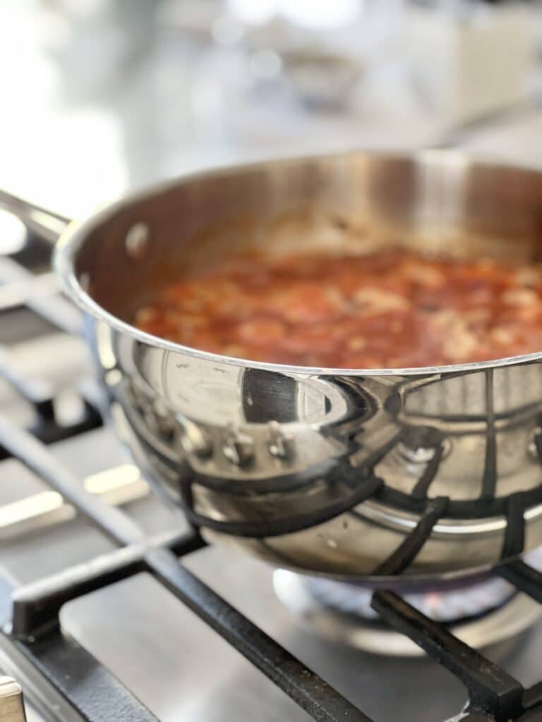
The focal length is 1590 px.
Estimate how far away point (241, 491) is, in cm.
74.7
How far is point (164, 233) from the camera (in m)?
0.92
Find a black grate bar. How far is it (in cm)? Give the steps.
Location: (85, 581)
Edges: (12, 618), (196, 532)
Size in pixels = √((196 − 12)² + (618 − 532)²) = 203 px
Physical size ≈ 10.0 cm
Distance = focal length × physical size / size in pixels = 1590 × 10.0 / 203 = 78.3 cm
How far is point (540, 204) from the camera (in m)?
0.91
